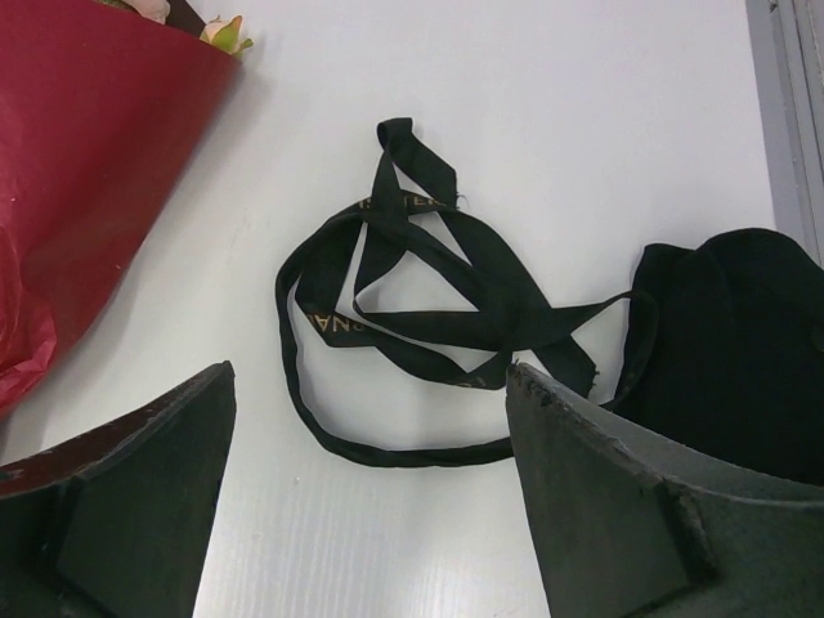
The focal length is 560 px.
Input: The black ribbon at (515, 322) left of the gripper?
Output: Nope.
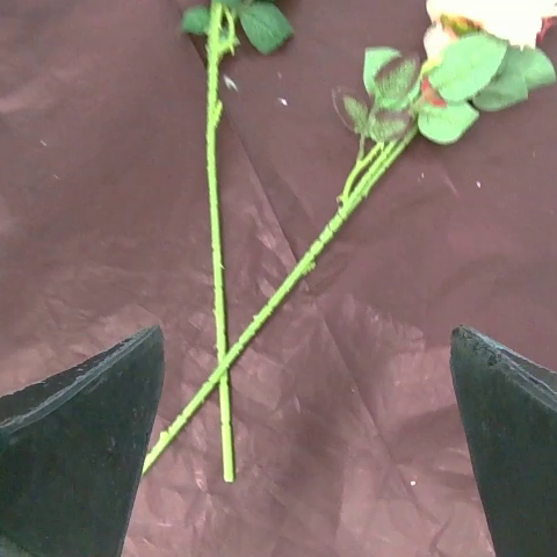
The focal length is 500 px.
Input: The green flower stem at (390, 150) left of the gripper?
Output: Nope.
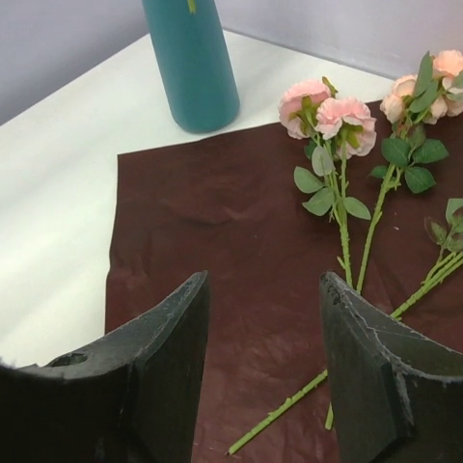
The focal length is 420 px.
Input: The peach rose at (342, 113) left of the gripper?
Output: Nope.
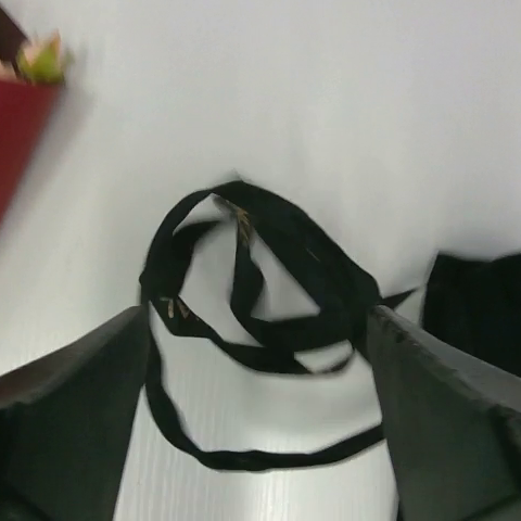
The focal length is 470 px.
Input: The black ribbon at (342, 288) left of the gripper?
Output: Nope.
